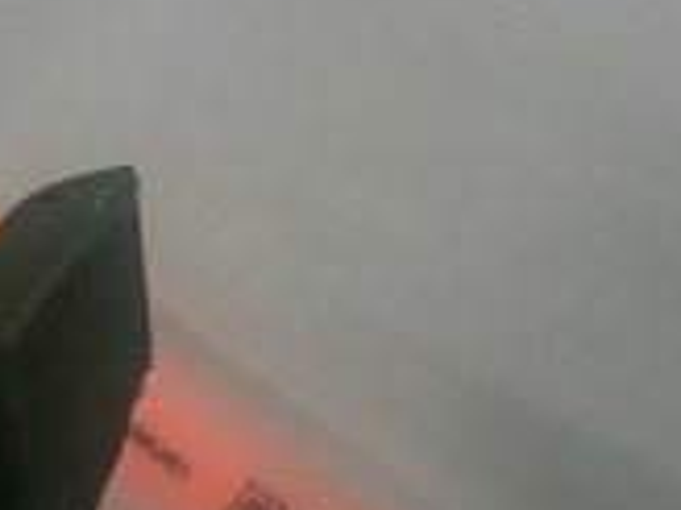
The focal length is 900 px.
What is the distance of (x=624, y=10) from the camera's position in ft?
0.60

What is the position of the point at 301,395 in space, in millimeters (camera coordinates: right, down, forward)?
(-6, 23, 151)

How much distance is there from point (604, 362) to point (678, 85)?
61 millimetres

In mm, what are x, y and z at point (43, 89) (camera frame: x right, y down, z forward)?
(-63, -35, 193)

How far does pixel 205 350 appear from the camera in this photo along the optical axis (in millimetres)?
157

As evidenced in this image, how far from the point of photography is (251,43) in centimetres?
19.2

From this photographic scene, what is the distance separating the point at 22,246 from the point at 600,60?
0.13 metres

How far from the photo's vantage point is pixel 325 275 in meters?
0.16

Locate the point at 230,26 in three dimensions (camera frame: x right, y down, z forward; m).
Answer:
(-0.024, -0.049, 0.195)

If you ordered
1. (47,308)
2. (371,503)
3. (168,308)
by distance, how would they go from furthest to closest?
(168,308) → (371,503) → (47,308)

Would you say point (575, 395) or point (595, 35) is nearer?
point (575, 395)

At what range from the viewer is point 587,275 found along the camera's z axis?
15.4 cm

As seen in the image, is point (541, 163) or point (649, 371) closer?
point (649, 371)

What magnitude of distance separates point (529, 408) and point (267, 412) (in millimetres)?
43

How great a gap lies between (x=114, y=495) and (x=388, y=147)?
81 millimetres

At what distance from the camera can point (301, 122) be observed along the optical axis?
0.588 feet

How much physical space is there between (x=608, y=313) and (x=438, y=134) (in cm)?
4.8

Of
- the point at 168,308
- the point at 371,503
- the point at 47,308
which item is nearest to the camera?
the point at 47,308

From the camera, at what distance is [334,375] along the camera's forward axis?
0.15 meters

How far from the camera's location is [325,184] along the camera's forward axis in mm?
171

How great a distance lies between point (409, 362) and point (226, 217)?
4.6cm

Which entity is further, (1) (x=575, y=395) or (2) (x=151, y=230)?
(2) (x=151, y=230)

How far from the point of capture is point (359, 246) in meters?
0.16
